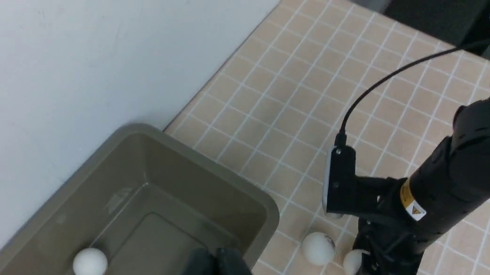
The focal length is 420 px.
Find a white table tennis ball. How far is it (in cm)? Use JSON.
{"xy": [89, 261], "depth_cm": 51.5}
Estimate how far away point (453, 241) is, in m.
0.556
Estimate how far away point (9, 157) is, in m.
0.392
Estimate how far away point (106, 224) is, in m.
0.573
